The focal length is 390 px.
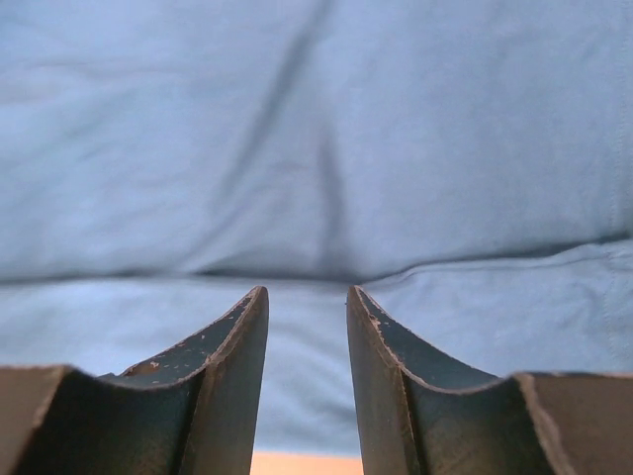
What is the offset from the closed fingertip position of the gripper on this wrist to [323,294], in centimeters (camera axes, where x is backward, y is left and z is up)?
(-7.9, -0.8, -1.1)

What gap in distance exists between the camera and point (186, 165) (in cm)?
23.3

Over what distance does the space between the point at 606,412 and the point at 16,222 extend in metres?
0.322

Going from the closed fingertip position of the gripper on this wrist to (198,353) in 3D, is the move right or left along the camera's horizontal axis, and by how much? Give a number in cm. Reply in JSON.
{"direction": "left", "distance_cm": 2.2}

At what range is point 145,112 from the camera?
23.3 centimetres

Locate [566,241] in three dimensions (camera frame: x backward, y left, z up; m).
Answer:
(-0.200, -0.130, -0.001)

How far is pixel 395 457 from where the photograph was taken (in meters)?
0.066

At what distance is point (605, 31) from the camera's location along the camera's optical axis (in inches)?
7.23

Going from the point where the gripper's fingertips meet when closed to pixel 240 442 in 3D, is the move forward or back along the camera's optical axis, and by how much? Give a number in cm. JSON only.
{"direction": "back", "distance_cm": 5.8}

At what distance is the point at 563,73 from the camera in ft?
0.622

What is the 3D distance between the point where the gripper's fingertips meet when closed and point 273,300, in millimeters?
89

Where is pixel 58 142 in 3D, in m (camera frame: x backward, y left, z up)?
(-0.246, 0.165, 0.063)

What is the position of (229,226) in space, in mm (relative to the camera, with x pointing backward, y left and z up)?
(-233, 52, 9)

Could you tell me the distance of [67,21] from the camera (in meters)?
0.233

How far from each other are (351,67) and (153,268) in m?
0.170

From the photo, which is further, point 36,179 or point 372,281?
point 36,179

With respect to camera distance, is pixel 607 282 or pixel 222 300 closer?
pixel 607 282

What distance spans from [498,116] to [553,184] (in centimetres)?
4.5

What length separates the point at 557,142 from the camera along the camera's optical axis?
7.65 inches

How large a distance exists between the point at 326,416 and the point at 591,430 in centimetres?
22.7

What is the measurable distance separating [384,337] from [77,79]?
0.250m

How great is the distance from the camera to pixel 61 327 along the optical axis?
0.262 metres

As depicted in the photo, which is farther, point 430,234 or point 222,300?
point 222,300

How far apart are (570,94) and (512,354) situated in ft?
0.453

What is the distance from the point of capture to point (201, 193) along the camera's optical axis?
23.4cm
